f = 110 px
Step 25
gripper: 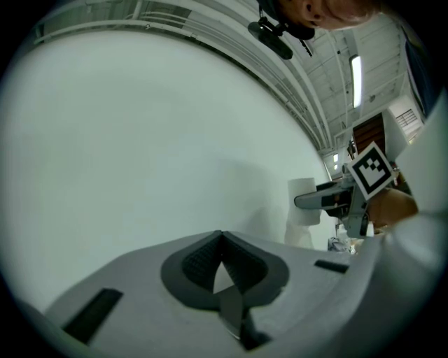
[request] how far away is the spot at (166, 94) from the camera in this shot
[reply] It's roughly 19.4cm from the lens.
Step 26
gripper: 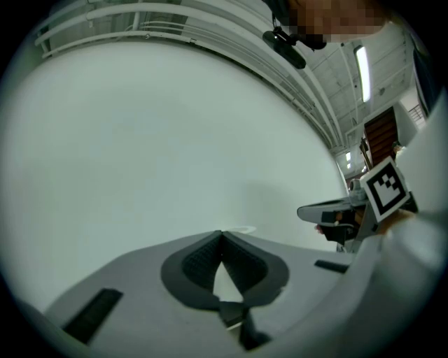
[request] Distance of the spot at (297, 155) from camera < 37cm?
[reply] No
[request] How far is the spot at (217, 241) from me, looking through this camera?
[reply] It's roughly 9.6cm from the lens.
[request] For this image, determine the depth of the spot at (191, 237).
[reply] Roughly 8.6cm.
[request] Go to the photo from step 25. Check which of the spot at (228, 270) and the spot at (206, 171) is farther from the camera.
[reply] The spot at (206, 171) is farther.
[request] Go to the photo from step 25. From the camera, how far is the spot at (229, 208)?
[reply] It's 19.0cm away.
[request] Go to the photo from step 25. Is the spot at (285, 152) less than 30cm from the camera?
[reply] No
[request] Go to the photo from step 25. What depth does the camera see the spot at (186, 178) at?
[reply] It's about 16.3cm away.
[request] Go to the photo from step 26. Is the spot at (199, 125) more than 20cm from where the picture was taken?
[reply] Yes
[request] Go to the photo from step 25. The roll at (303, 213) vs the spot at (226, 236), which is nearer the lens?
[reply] Going with the spot at (226, 236).
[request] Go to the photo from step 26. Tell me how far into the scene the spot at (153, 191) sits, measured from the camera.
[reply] 15.8cm or so.
